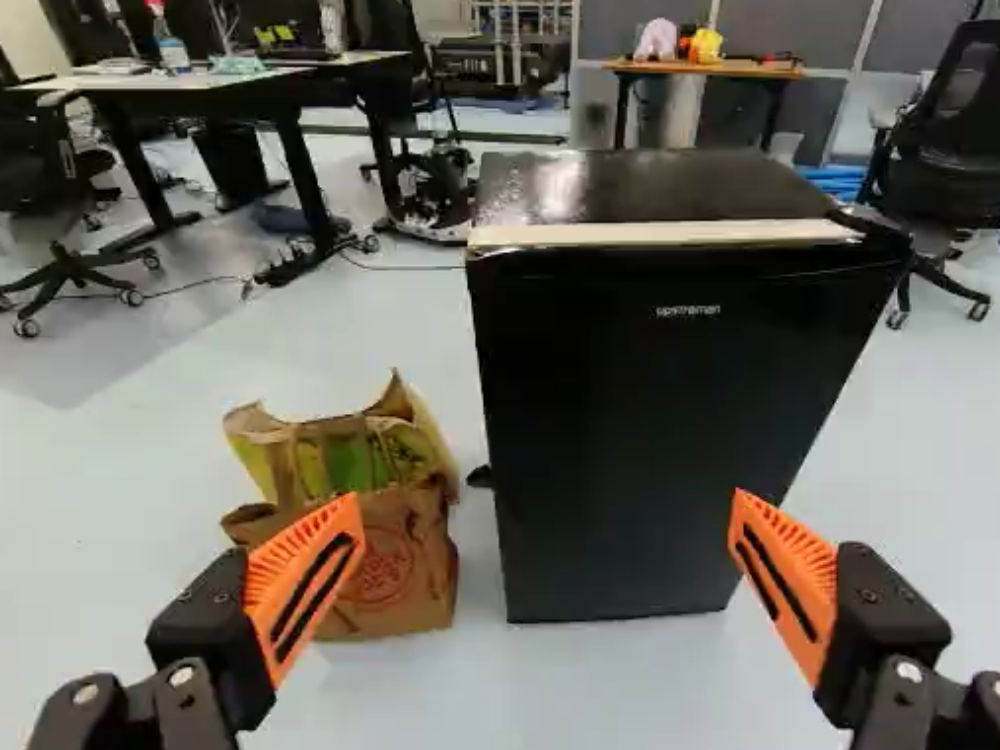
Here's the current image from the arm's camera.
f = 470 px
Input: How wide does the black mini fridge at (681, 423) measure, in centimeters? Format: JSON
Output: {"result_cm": 45.0}
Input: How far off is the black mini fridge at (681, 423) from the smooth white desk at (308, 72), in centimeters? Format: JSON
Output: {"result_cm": 188.4}
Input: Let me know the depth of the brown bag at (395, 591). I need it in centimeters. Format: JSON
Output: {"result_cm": 91.1}
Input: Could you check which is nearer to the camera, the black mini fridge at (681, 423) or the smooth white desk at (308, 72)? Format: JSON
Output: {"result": "black mini fridge"}
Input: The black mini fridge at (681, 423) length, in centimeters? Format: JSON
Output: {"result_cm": 86.2}
